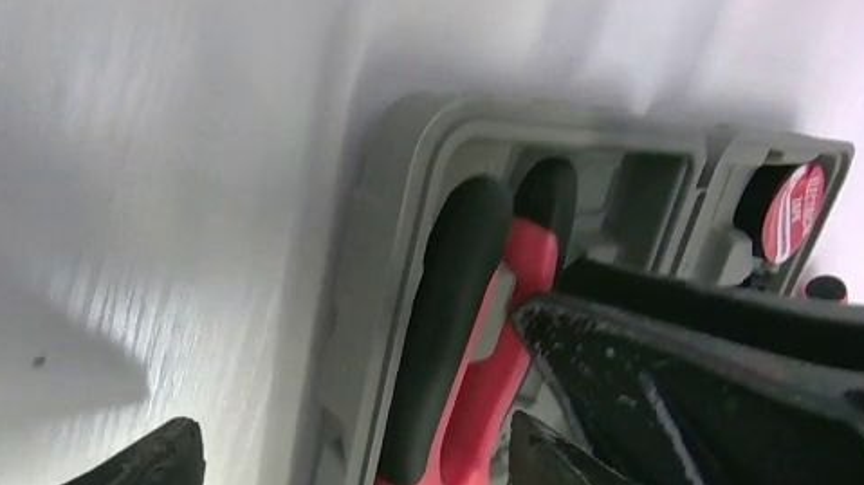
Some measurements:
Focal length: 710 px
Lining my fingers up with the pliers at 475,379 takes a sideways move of 1.3in to the right.
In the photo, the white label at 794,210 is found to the right of the gripper.
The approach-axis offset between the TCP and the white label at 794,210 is 5.4in.
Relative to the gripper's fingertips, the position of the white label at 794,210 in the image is higher.
